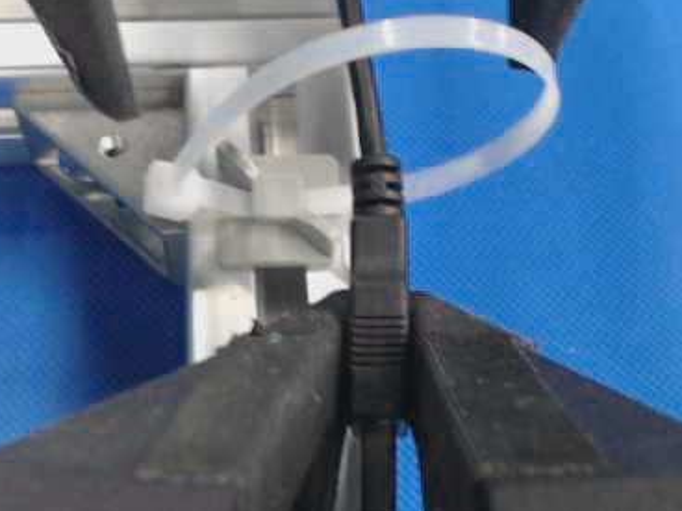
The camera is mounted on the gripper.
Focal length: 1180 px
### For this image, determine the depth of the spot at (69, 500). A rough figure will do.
~7 cm

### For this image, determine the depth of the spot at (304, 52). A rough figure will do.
~17 cm

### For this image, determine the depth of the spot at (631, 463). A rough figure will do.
~8 cm

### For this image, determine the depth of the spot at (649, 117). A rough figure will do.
~25 cm

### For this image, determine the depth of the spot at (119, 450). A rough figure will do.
~8 cm

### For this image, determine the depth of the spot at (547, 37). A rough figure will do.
~16 cm

